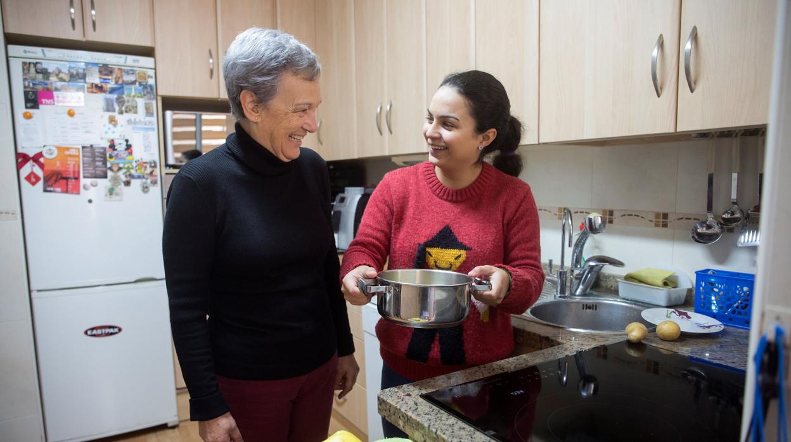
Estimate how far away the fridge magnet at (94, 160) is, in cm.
218.4
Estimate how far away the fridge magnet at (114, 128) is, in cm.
221.3
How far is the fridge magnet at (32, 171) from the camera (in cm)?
208.6
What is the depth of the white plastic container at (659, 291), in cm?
147.3
